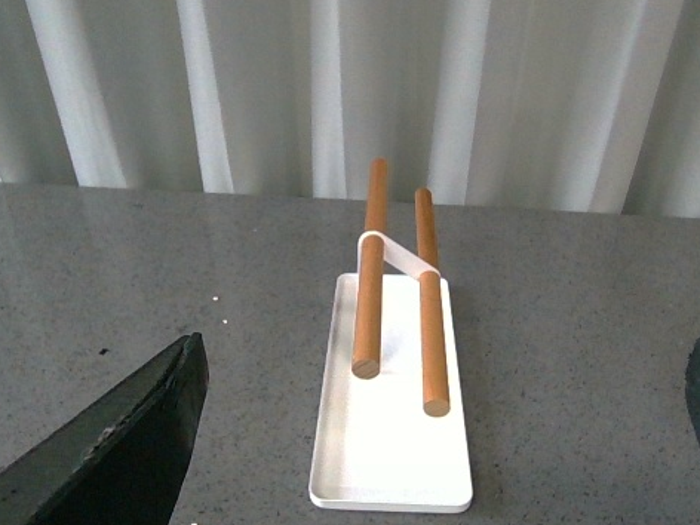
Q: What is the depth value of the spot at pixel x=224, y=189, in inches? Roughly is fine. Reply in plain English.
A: Relative to the camera, the spot at pixel x=224, y=189 sits at a depth of 29 in.
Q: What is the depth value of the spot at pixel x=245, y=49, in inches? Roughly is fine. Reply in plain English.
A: Relative to the camera, the spot at pixel x=245, y=49 sits at a depth of 26 in.
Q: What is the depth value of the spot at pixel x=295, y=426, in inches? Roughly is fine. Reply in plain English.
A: Relative to the camera, the spot at pixel x=295, y=426 sits at a depth of 17 in.
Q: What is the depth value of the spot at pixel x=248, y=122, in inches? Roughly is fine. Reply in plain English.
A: Relative to the camera, the spot at pixel x=248, y=122 sits at a depth of 28 in.
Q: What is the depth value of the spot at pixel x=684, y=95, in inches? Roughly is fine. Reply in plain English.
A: Relative to the camera, the spot at pixel x=684, y=95 sits at a depth of 26 in.
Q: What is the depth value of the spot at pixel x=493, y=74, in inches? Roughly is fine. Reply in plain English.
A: Relative to the camera, the spot at pixel x=493, y=74 sits at a depth of 25 in.
